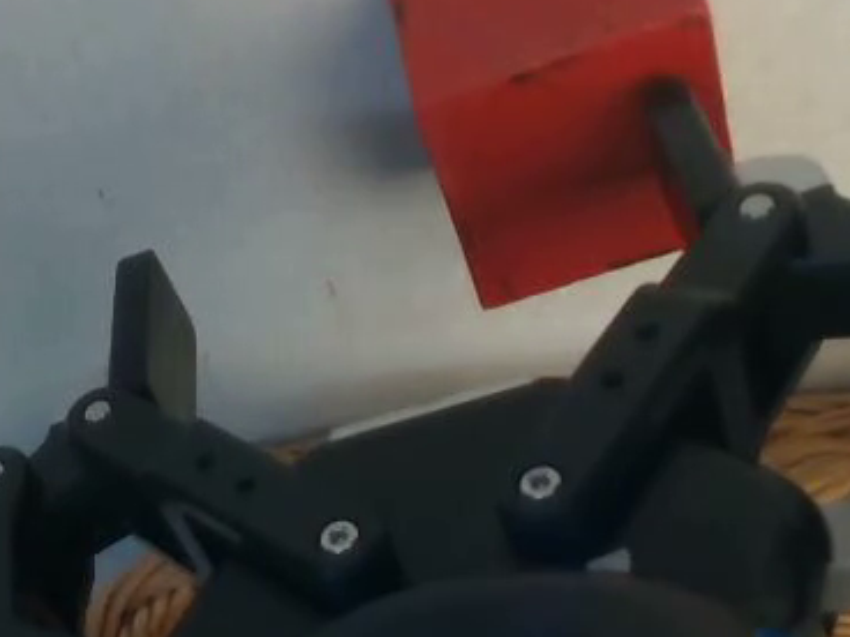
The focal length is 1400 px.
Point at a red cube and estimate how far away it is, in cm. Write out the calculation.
Pixel: (543, 17)
Edge pixels: (423, 137), (713, 40)
Size in the image = √((713 − 423)² + (137 − 40)²) = 306 px
Physical size ≈ 4.7 cm
Depth = focal length × physical size ÷ size in the image = 1400 × 4.7 ÷ 306 = 21.5 cm
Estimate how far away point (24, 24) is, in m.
0.275
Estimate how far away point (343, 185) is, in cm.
30.4
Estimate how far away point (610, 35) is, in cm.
22.7
